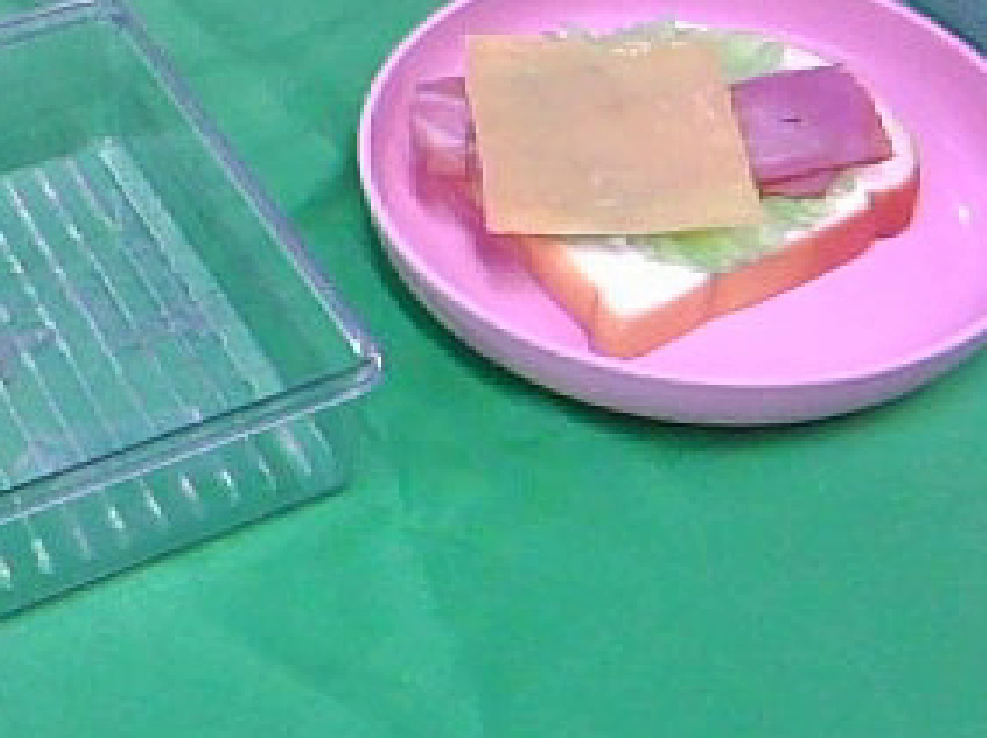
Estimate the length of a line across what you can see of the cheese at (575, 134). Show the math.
Real span ≈ 8.0 cm
Edge pixels: (477, 134), (740, 134)
Span in pixels = 740 - 477 = 263 px
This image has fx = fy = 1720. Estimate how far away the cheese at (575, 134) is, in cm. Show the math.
Depth = focal length × real span / span in pixels = 1720 × 8.0 / 263 = 52.3 cm
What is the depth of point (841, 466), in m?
0.483
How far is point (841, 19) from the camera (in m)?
0.583
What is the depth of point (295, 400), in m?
0.438
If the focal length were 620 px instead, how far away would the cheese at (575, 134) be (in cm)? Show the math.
Depth = focal length × real span / span in pixels = 620 × 8.0 / 263 = 18.9 cm
